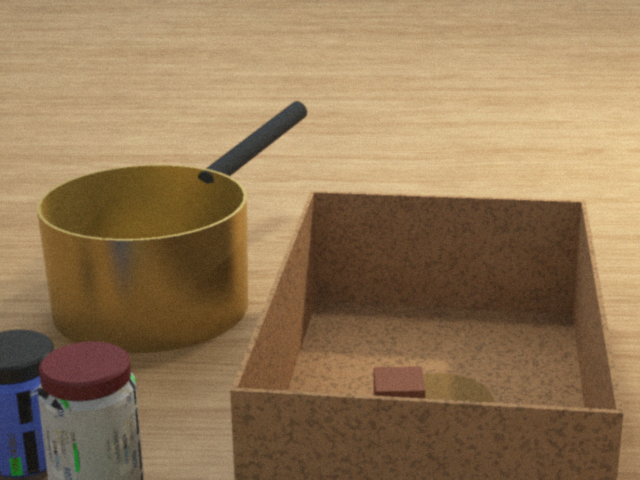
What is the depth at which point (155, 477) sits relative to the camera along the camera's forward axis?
93.1 centimetres

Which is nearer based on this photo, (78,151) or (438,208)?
(438,208)

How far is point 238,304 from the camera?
1.163 m

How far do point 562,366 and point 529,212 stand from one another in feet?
0.499

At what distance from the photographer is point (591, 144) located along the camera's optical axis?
5.397 feet

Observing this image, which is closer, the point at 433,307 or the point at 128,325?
the point at 128,325

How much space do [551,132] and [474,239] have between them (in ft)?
1.934

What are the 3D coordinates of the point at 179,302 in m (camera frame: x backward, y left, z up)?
(-1.104, 0.129, -0.057)

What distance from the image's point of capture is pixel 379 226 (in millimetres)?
1161

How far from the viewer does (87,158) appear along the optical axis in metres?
1.620

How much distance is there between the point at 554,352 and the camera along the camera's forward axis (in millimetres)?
1100

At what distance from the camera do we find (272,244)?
4.411ft

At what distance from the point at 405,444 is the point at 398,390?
0.144 meters

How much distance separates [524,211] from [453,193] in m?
0.349

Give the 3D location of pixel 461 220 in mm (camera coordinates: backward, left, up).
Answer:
(-1148, -135, 19)

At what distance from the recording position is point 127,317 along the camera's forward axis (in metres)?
1.100

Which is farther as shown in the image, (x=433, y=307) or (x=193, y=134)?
(x=193, y=134)
